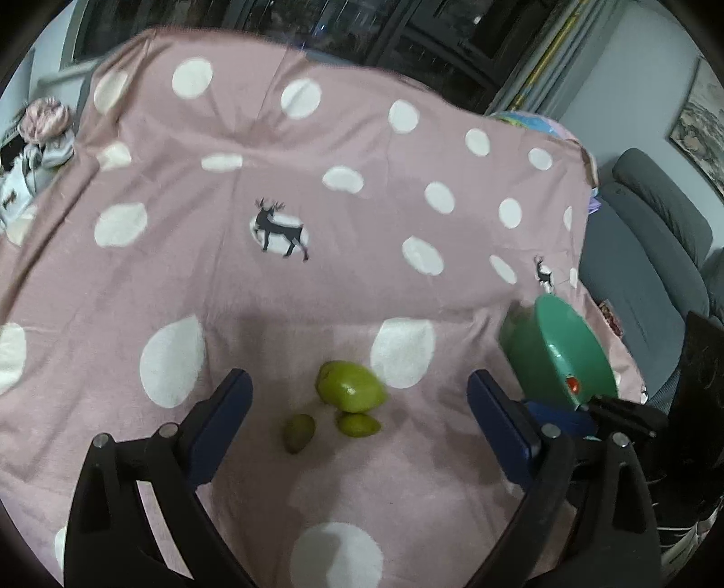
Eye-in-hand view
Grasp planning: width of the larger light green fruit at pixel (x=348, y=386)?
A. 17 millimeters
B. 12 millimeters
C. 25 millimeters
D. 36 millimeters
D. 36 millimeters

I'm wondering how far the larger light green fruit at pixel (x=348, y=386) is from the pink spotted cloth at pixel (x=144, y=286).
A. 90 millimeters
B. 186 millimeters
B. 186 millimeters

